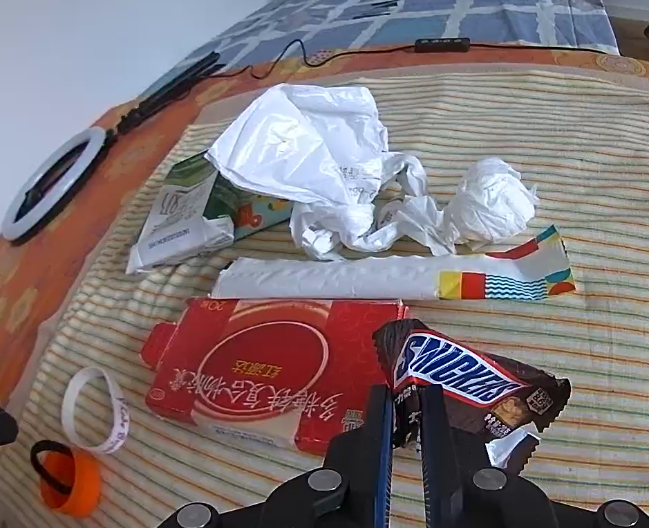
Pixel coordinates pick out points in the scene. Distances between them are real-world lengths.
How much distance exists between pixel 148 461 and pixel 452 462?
20.3 centimetres

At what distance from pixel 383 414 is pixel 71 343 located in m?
0.307

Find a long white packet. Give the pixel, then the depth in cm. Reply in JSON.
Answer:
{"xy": [388, 277], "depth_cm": 20.9}

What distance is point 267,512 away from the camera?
0.066m

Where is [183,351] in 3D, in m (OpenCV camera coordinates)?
(-0.081, 0.047, 0.227)

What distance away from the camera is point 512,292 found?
181 mm

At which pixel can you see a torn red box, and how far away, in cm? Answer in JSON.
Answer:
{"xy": [270, 374], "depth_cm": 20.0}

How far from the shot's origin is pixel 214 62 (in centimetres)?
65.3

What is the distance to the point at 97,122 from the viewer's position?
80.1 centimetres

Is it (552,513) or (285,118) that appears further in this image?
(285,118)

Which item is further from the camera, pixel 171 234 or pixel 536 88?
pixel 536 88

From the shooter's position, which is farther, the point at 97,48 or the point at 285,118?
the point at 97,48

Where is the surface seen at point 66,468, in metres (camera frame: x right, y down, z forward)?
(-0.172, 0.123, 0.213)

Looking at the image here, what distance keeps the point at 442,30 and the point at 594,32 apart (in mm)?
230

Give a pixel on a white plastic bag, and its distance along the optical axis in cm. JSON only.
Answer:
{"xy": [305, 139], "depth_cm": 22.0}

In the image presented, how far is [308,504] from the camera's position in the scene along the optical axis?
68 mm

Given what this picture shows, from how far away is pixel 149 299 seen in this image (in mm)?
297

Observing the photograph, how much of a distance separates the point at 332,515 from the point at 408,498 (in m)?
0.108

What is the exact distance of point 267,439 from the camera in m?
0.183

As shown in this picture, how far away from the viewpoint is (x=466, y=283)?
19.2 cm
